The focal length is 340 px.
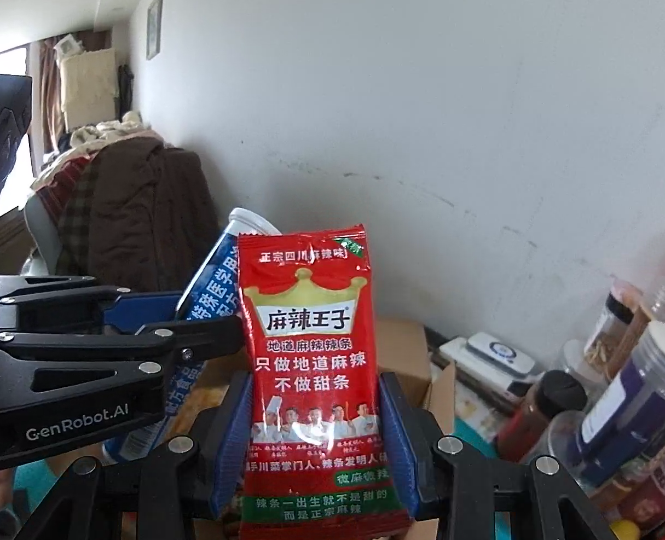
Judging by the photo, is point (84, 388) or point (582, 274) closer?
point (84, 388)

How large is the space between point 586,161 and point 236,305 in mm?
381

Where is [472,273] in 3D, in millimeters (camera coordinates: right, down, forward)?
(197, 3, 446)

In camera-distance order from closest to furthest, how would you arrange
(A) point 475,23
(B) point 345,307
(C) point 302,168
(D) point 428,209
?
(B) point 345,307, (A) point 475,23, (D) point 428,209, (C) point 302,168

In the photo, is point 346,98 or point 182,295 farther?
point 346,98

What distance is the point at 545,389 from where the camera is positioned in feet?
0.857

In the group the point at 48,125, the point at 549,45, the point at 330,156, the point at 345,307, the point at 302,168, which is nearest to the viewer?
the point at 345,307

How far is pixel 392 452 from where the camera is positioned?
0.086 metres

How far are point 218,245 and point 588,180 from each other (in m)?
0.378

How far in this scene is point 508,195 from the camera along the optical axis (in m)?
0.377

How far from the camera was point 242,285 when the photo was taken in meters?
0.134

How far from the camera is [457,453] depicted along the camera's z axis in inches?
2.75

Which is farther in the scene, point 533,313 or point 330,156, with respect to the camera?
point 330,156

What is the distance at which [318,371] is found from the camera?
4.44 inches

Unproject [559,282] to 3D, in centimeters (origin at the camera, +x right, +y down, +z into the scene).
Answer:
(27.9, 1.1, 34.5)

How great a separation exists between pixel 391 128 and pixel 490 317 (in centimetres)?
31.7

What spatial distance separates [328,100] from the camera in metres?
0.575

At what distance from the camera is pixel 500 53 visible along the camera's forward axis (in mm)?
317

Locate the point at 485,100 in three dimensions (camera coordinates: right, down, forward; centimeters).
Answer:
(19.6, -21.7, 35.9)

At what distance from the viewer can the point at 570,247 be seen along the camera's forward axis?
0.326 metres

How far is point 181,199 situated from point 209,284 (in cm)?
67.8

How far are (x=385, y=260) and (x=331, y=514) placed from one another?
1.650 feet

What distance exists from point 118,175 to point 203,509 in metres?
0.753
